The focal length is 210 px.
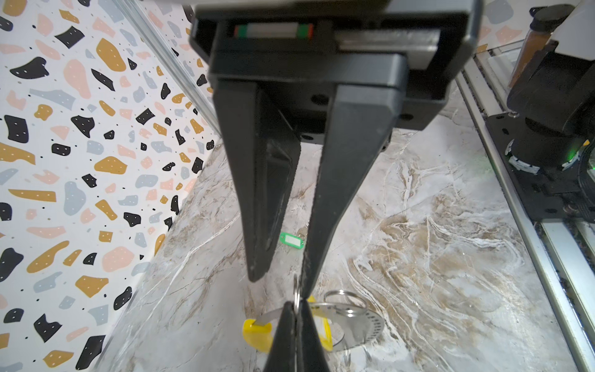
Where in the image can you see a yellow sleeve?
(253, 332)

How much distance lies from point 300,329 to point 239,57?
9.4 centimetres

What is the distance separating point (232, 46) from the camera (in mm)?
75

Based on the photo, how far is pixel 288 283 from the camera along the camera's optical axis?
35.6cm

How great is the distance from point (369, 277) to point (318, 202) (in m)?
0.28

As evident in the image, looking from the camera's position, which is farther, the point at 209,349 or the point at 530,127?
the point at 209,349

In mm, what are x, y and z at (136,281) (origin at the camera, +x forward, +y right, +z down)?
(526, -397, 203)

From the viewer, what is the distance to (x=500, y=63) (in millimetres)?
437

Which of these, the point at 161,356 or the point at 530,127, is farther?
the point at 161,356

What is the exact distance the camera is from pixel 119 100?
519 millimetres

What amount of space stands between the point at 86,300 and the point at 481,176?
0.79m

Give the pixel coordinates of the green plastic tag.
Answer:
[291, 241]

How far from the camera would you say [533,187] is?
0.957 feet

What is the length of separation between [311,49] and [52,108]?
0.61m

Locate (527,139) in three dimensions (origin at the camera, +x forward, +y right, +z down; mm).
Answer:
(289, 327, -74)

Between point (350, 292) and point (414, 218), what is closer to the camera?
point (350, 292)

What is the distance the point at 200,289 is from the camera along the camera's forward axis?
1.384ft

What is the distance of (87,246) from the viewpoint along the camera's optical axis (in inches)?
17.66

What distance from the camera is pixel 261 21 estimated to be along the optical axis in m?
0.07
